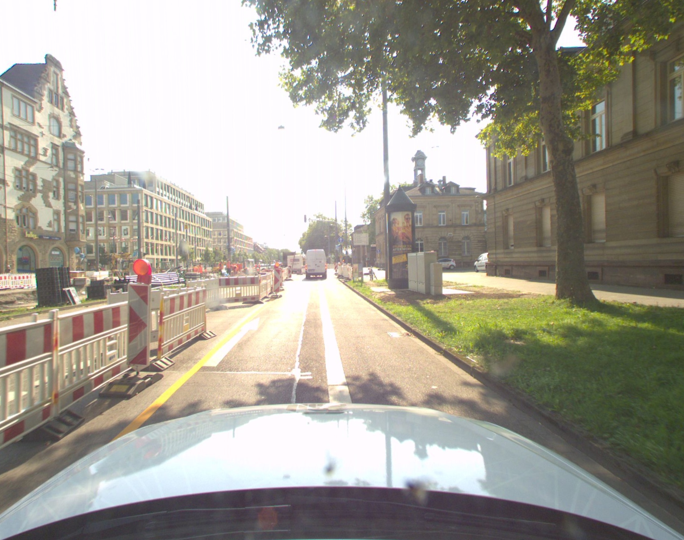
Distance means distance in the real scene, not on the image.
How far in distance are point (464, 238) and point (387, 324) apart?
47.7 metres

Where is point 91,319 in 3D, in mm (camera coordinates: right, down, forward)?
(-2817, 546, 3880)

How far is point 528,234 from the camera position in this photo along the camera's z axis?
70.5ft

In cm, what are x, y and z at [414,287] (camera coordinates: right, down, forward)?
(308, 78, 1635)

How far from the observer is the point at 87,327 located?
151 inches

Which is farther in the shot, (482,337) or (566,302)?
(566,302)

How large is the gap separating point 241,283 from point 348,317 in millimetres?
5078

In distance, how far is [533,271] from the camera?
69.2ft

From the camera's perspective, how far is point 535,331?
6914mm

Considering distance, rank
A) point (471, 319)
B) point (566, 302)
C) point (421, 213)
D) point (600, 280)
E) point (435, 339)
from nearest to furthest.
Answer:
1. point (435, 339)
2. point (471, 319)
3. point (566, 302)
4. point (600, 280)
5. point (421, 213)

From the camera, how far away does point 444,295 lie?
13.4 metres

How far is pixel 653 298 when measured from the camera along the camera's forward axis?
10.7 metres

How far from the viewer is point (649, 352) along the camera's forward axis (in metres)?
5.24

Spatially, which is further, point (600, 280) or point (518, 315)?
point (600, 280)

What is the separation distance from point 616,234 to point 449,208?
128ft

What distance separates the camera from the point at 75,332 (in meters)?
3.51

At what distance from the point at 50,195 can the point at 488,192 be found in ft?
141

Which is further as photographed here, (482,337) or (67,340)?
(482,337)

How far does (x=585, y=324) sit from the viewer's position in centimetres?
711

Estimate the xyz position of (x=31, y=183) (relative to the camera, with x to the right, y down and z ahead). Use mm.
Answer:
(-31496, -8600, 34361)

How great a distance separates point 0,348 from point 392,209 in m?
17.7

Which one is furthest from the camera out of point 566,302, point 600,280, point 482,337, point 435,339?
point 600,280

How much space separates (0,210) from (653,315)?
43.8 metres
